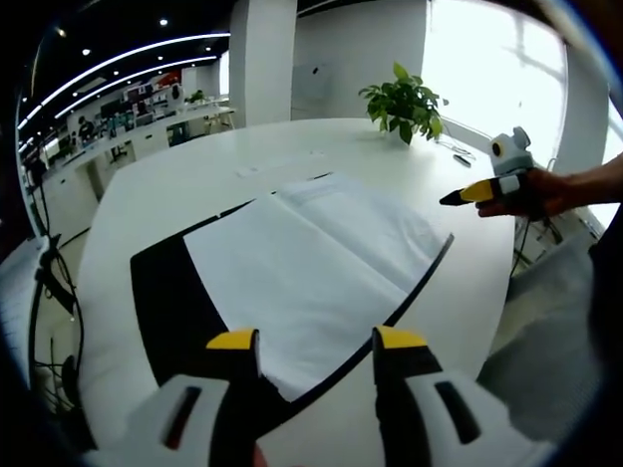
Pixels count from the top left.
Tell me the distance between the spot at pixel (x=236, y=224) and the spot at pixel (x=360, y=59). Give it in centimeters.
around 298.8 centimeters
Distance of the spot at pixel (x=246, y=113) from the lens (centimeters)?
around 235.9 centimeters
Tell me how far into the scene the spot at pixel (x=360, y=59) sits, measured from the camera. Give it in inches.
around 80.2 inches
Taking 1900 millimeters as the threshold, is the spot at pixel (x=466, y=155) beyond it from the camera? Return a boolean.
false
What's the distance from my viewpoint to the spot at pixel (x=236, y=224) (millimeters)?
around 331 millimeters
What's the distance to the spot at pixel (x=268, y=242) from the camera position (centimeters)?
around 30.0 centimeters
